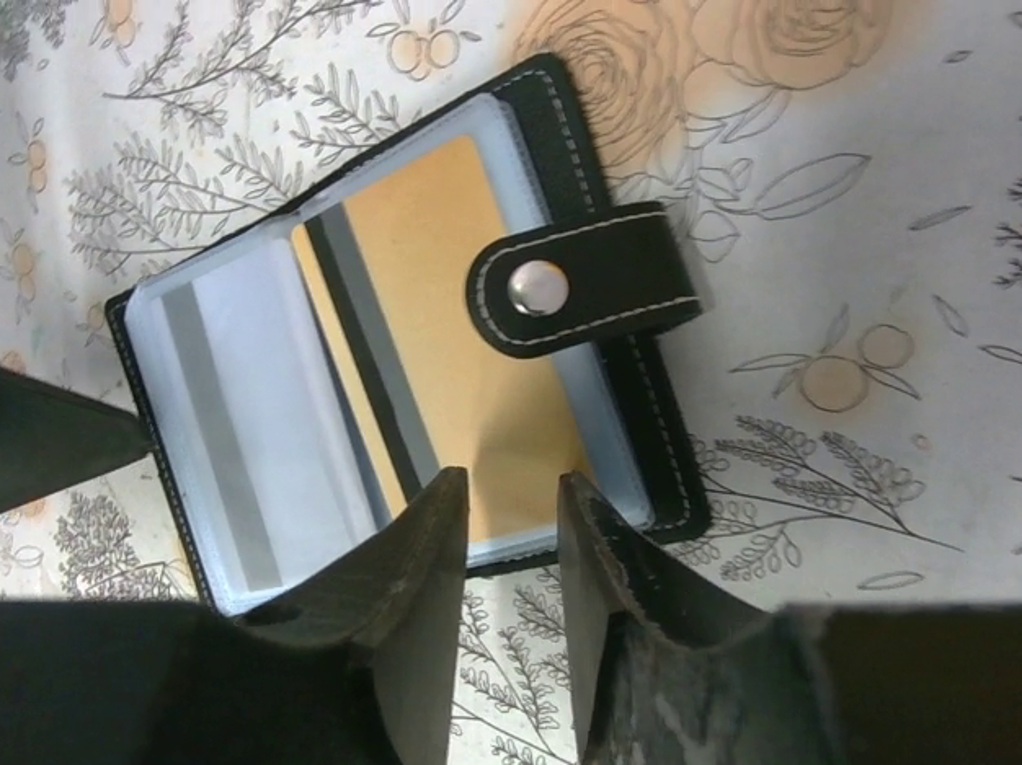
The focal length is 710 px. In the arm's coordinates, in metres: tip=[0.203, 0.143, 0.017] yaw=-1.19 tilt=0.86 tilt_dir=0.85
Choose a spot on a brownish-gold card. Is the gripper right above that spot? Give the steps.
Brownish-gold card: at (454, 403)
Where the gripper would land: (529, 478)
Error right in the image: about -0.018 m
Error up in the image: about 0.016 m
Image right, in the arm's axes = (cos(yaw), sin(yaw)) = (cos(-1.19), sin(-1.19)) = (0.372, -0.928)
Image up, in the arm's axes = (-sin(yaw), cos(yaw)) = (0.928, 0.372)
Move = error right * image right + error up * image up = -0.018 * (0.372, -0.928) + 0.016 * (0.928, 0.372) = (0.008, 0.023) m
Goal = tip + move = (0.203, 0.143) + (0.008, 0.023) = (0.211, 0.166) m
Length of the move = sqrt(0.008^2 + 0.023^2) = 0.024 m
Lined up (within 0.02 m)? 0.024 >= 0.02, so no
